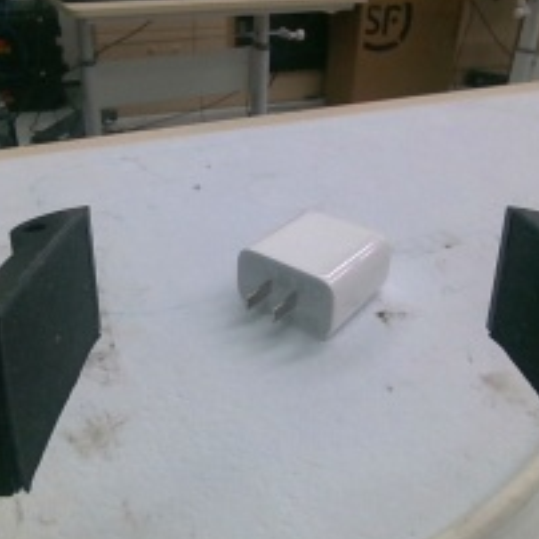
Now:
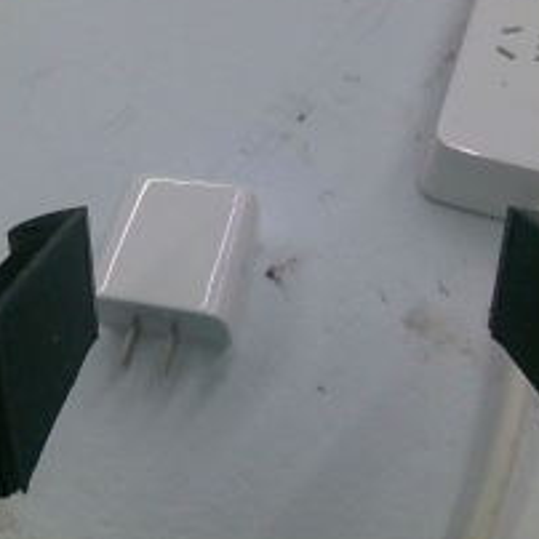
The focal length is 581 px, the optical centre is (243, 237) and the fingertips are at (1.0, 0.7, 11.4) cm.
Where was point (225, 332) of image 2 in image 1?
[330, 308]
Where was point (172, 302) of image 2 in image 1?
[303, 267]
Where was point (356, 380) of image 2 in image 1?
[422, 395]
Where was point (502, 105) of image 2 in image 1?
out of view
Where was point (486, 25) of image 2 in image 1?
out of view
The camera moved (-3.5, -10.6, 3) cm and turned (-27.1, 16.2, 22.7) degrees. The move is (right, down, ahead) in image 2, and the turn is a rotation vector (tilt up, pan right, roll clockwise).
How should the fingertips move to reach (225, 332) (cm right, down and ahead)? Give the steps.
Same point in image 1: (330, 308)
Lens distortion: small
Corrected for the turn = (330, 308) rotated by (27.1, -16.2, -22.7) degrees = (130, 22)
Parallax in y = 22 - 332 = -310 px
Pixels from centre = 22 - 237 = -215 px
Depth = (focal length · move down - pixels from centre · move ahead) / parallax = (581 · (-10.6) - (-215) · 3) / (-310) = (-6158.6 - (-645)) / (-310) = -5513.6 / (-310) = 17.8 cm
Right of the camera = (x - centre x) · depth / focal length = (225 - 243) · 17.8 / 581 = -0.6 cm
Down from the camera = (y - centre y) · depth / focal length = (332 - 237) · 17.8 / 581 = 2.9 cm
From the fingertips = (right, down, depth) - fingertips = (-0.6, 2.9, 17.8) - (1.0, 0.7, 11.4) = (-1.6, 2.2, 6.4) cm
Between the fingers? no
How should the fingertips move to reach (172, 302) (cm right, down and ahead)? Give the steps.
Same point in image 1: (303, 267)
Lens distortion: small
Corrected for the turn = (303, 267) rotated by (27.1, -16.2, -22.7) degrees = (85, -13)
Parallax in y = -13 - 302 = -315 px
Pixels from centre = -13 - 237 = -250 px
Depth = (focal length · move down - pixels from centre · move ahead) / parallax = (581 · (-10.6) - (-250) · 3) / (-315) = (-6158.6 - (-750)) / (-315) = -5408.6 / (-315) = 17.2 cm
Right of the camera = (x - centre x) · depth / focal length = (172 - 243) · 17.2 / 581 = -2.1 cm
Down from the camera = (y - centre y) · depth / focal length = (302 - 237) · 17.2 / 581 = 1.9 cm
From the fingertips = (right, down, depth) - fingertips = (-2.1, 1.9, 17.2) - (1.0, 0.7, 11.4) = (-3.1, 1.2, 5.8) cm
Between the fingers? no
